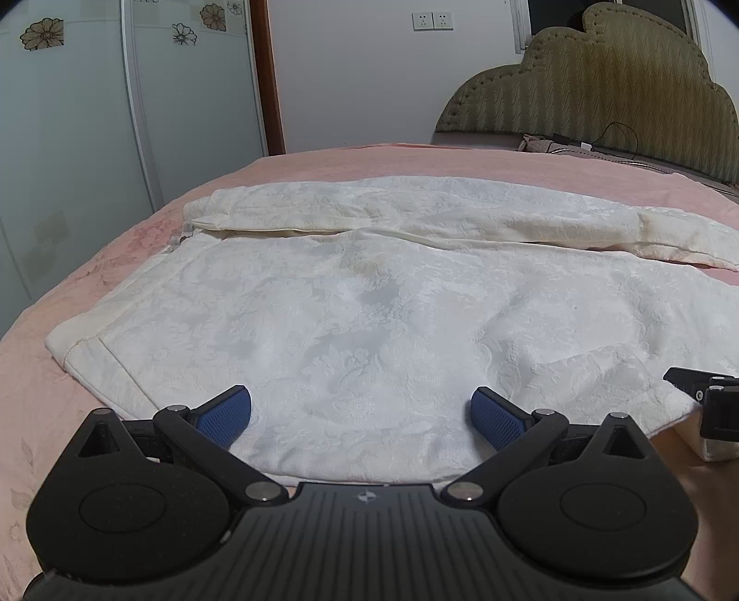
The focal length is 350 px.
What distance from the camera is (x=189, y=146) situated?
984mm

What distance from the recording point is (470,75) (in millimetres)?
1229

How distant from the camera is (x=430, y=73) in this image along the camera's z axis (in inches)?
49.92

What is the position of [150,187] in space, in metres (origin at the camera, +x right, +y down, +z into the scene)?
(-0.655, -0.360, 0.822)

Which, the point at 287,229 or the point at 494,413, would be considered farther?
the point at 287,229

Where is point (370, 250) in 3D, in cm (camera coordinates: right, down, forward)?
(-0.1, -4.5, 26.4)

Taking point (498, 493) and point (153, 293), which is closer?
point (498, 493)

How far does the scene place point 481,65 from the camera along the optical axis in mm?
1194

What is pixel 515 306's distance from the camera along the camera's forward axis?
0.666 feet

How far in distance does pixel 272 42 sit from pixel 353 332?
5.923ft

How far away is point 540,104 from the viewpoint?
1.182 meters

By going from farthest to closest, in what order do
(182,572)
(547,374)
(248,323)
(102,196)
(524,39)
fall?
(524,39) > (102,196) > (248,323) > (547,374) > (182,572)

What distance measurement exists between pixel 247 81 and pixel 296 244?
1.506 m

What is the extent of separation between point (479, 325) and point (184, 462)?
0.165m

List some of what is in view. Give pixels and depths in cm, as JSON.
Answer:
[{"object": "white pants", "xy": [369, 296], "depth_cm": 22.5}, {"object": "pink bed", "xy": [350, 162], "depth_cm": 61.0}]

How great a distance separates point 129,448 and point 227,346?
0.128 meters

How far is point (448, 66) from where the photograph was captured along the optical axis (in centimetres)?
123.1

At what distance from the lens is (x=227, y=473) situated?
6.6 cm
